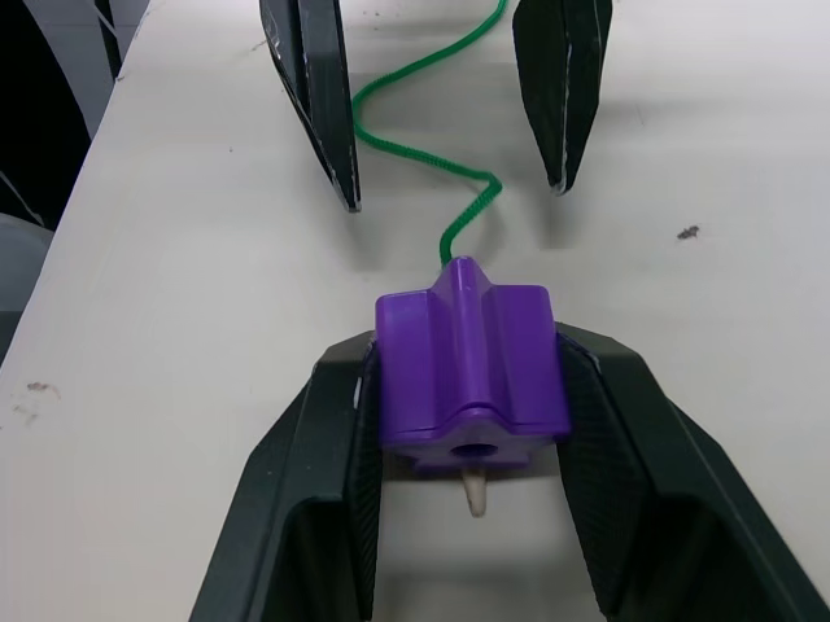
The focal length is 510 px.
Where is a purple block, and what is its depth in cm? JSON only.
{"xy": [471, 376], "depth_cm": 7.3}
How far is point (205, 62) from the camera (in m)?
0.160
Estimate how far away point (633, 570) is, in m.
0.063
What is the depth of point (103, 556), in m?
0.084
